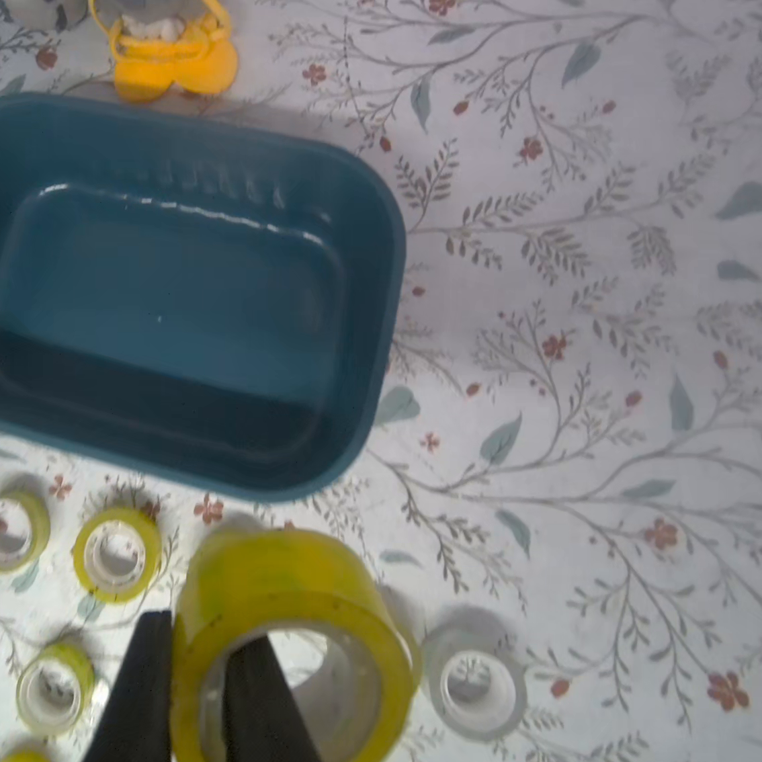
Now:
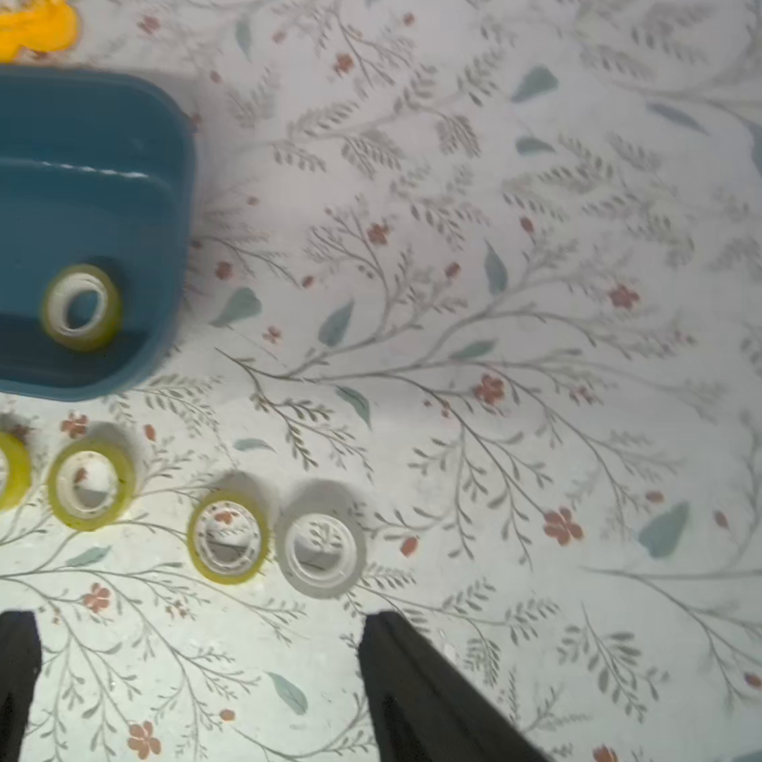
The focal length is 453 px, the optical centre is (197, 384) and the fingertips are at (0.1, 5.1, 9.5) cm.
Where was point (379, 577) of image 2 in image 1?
[525, 716]
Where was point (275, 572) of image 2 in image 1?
[419, 698]
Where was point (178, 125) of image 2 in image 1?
[388, 210]
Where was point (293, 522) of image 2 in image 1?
[451, 656]
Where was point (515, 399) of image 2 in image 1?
[688, 549]
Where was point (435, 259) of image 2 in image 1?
[615, 383]
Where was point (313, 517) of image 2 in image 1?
[472, 653]
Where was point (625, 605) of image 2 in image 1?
out of view
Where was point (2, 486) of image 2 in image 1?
[138, 571]
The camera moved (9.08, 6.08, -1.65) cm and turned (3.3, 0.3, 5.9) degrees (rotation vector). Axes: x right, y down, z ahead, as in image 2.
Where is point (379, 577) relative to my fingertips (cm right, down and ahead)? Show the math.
In image 1: (525, 716)
Lens distortion: small
With the camera's turn undone = (525, 716) rotated by (-3.3, -0.3, -5.9) degrees = (570, 719)
Disparity in x = 570 - 379 = 191 px
Pixels from centre = 570 - 197 = 373 px
Depth = (focal length * move right - pixels from centre * move ahead) / disparity = (453 * 9.08 - 373 * (-1.65)) / 191 = (4113.24 - (-615.45)) / 191 = 4728.69 / 191 = 24.8 cm
Right of the camera ~ 9.9 cm
Down from the camera ~ 9.9 cm
From the fingertips = (right, down, depth) - fingertips = (9.9, 9.9, 24.8) - (0.1, 5.1, 9.5) = (9.8, 4.8, 15.3) cm
Would the fingertips close on that exact spot? no
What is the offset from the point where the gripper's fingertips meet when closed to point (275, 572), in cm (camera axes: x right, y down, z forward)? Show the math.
In image 1: (419, 698)
Lens distortion: small
With the camera's turn undone = (419, 698) rotated by (-3.3, -0.3, -5.9) degrees = (459, 711)
Disparity in x = 459 - 275 = 184 px
Pixels from centre = 459 - 197 = 262 px
Depth = (focal length * move right - pixels from centre * move ahead) / disparity = (453 * 9.08 - 262 * (-1.65)) / 184 = (4113.24 - (-432.3)) / 184 = 4545.54 / 184 = 24.7 cm
Right of the camera ~ 4.3 cm
Down from the camera ~ 9.6 cm
From the fingertips = (right, down, depth) - fingertips = (4.3, 9.6, 24.7) - (0.1, 5.1, 9.5) = (4.2, 4.5, 15.2) cm
Would the fingertips close on that exact spot? no
